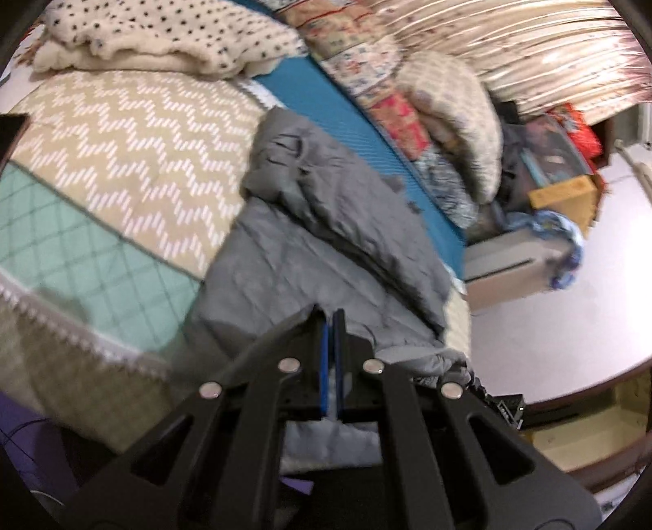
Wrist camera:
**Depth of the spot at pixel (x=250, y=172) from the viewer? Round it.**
27 centimeters.

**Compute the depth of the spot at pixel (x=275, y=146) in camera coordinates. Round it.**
28 centimeters.

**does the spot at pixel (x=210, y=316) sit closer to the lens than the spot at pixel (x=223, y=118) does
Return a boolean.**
True

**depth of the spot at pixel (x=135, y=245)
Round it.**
16 centimeters.

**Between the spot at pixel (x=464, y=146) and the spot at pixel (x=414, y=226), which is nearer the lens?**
The spot at pixel (x=414, y=226).

